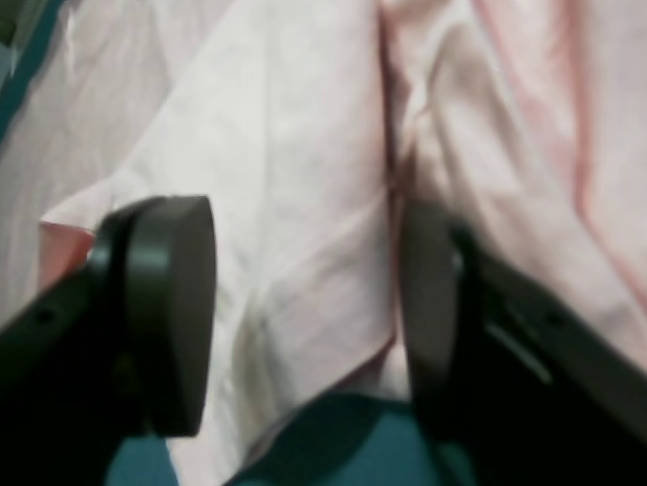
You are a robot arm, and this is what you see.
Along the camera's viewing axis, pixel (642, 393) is 7 cm out.
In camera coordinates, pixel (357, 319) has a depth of 14 cm.
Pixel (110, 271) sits 8 cm from the camera.
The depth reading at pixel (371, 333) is 14 cm.
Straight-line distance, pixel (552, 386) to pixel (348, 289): 7 cm.
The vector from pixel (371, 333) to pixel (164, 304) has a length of 6 cm.
